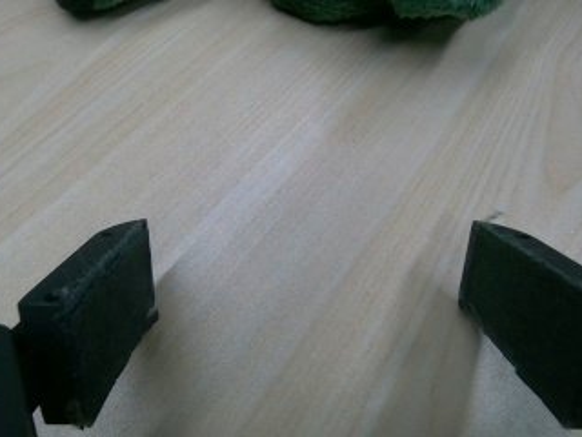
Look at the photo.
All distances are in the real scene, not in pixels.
**Question:** Compute the norm of the vector from the spot at pixel (213, 379) to the spot at pixel (193, 66). A rough figure will do. Don't use digits.
**Answer:** eleven centimetres

**Question:** i need the depth for the spot at pixel (213, 379)
A rough figure will do. Don't use digits.
**Answer:** nine centimetres

**Question:** Between the spot at pixel (317, 228) and the spot at pixel (193, 66), which is at greater depth?
**Answer:** the spot at pixel (193, 66)

**Question:** What distance is the spot at pixel (497, 386) from the camera at? A rough figure will do. Don't use digits.
**Answer:** ten centimetres

